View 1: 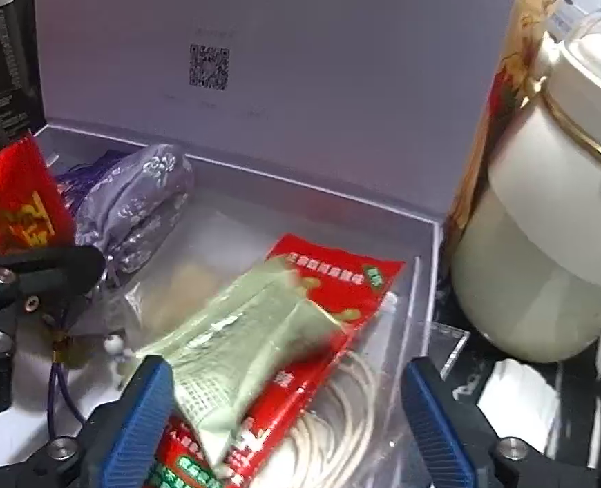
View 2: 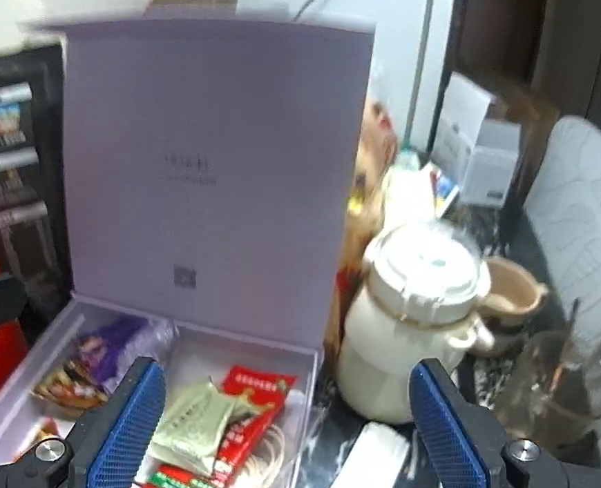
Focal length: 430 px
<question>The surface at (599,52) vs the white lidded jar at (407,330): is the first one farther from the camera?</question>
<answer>yes</answer>
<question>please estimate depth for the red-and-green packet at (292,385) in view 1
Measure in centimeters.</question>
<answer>It's 13.5 cm away.</answer>
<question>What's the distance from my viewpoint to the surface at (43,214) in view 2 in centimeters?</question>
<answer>Around 32.0 cm.</answer>
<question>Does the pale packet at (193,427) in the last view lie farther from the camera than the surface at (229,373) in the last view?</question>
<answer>no</answer>
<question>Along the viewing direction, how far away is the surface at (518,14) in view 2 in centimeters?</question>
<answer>It's about 287.4 cm away.</answer>
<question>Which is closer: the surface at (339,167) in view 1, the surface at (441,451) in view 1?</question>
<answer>The surface at (441,451) in view 1 sits closer.</answer>
